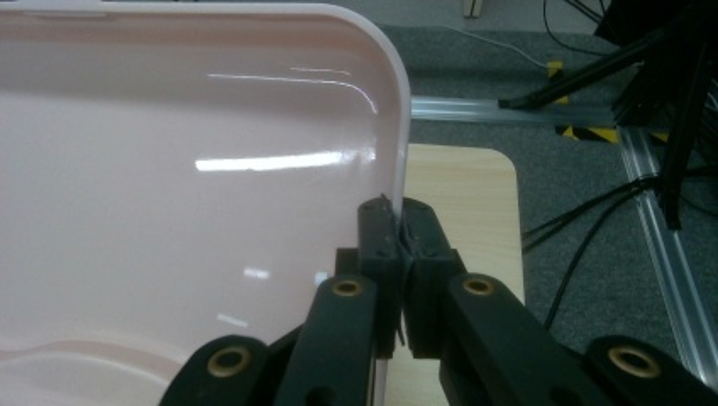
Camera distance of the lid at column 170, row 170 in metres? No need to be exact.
0.18 m
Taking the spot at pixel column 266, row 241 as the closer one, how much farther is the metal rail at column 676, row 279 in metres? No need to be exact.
0.66 m
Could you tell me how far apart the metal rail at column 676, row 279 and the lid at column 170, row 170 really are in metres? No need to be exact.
1.07 m
